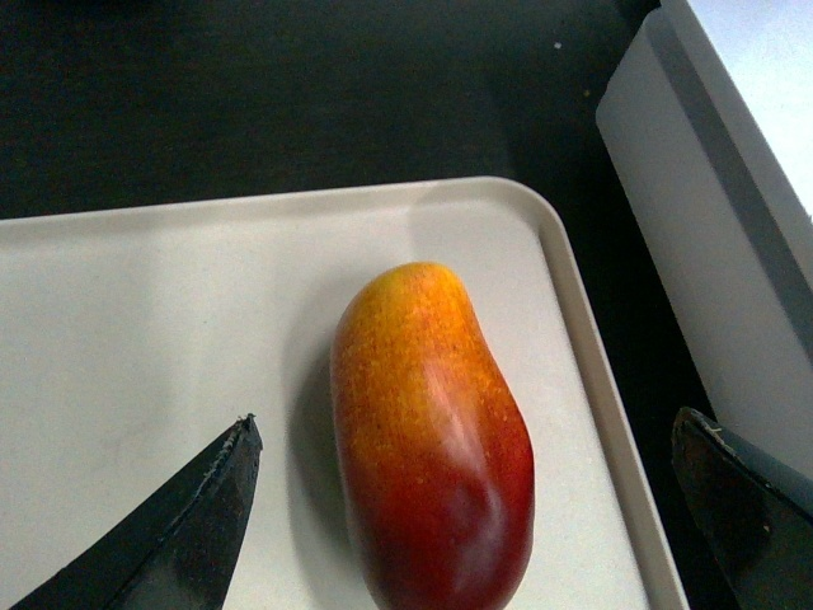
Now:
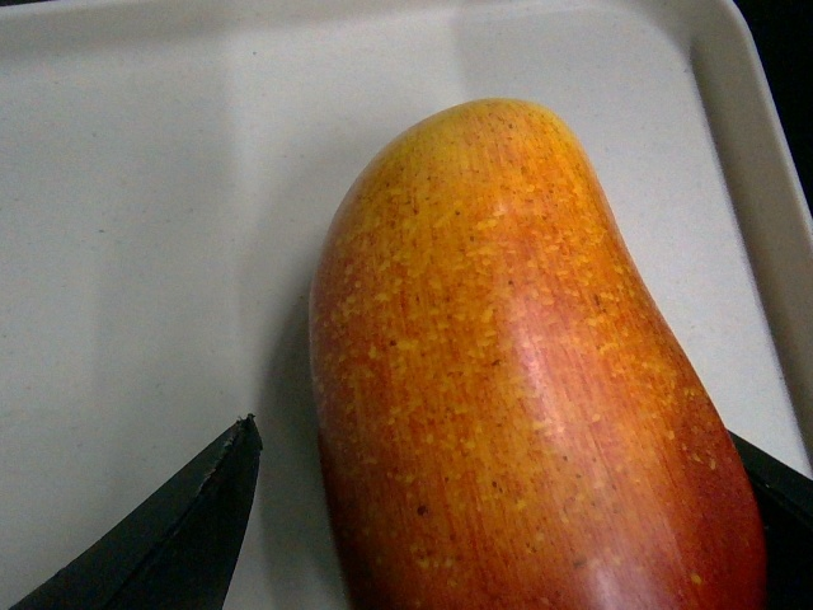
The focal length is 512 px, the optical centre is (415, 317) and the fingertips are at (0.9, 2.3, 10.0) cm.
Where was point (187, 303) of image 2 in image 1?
[253, 361]
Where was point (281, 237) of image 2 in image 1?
[309, 325]
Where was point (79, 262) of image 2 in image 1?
[191, 338]
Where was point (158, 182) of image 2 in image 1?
[239, 295]
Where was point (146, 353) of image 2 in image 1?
[226, 390]
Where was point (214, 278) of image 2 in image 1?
[269, 347]
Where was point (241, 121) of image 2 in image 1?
[288, 264]
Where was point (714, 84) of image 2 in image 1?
[551, 249]
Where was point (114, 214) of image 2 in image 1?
[213, 312]
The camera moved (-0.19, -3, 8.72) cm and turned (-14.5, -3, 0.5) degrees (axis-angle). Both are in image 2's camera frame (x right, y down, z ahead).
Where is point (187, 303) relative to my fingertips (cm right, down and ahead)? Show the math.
Match in image 1: (253, 361)
Lens distortion: small
Without the rotation = (253, 361) rotated by (14.5, 3, -0.5) degrees = (281, 232)
Shift in x = 281 - 187 = 94 px
Pixels from centre = 281 - 415 = -134 px
Depth = (focal length * move right - pixels from centre * move ahead) / shift = (512 * (-0.19) - (-134) * 8.72) / 94 = (-97.28 - (-1168.48)) / 94 = 1071.2 / 94 = 11.4 cm
Right of the camera = (x - centre x) * depth / focal length = (187 - 415) * 11.4 / 512 = -5.1 cm
Down from the camera = (y - centre y) * depth / focal length = (303 - 317) * 11.4 / 512 = -0.3 cm
From the fingertips = (right, down, depth) - fingertips = (-5.1, -0.3, 11.4) - (0.9, 2.3, 10.0) = (-6.0, -2.6, 1.4) cm
Would closing now pinch that exact spot? no
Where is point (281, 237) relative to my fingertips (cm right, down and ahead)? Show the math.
Match in image 1: (309, 325)
Lens distortion: small
Without the rotation = (309, 325) rotated by (14.5, 3, -0.5) degrees = (334, 194)
Shift in x = 334 - 281 = 53 px
Pixels from centre = 334 - 415 = -81 px
Depth = (focal length * move right - pixels from centre * move ahead) / shift = (512 * (-0.19) - (-81) * 8.72) / 53 = (-97.28 - (-706.32)) / 53 = 609.04 / 53 = 11.5 cm
Right of the camera = (x - centre x) * depth / focal length = (281 - 415) * 11.5 / 512 = -3.0 cm
Down from the camera = (y - centre y) * depth / focal length = (237 - 317) * 11.5 / 512 = -1.8 cm
From the fingertips = (right, down, depth) - fingertips = (-3.0, -1.8, 11.5) - (0.9, 2.3, 10.0) = (-3.9, -4.1, 1.5) cm
Would closing now pinch that exact spot? no
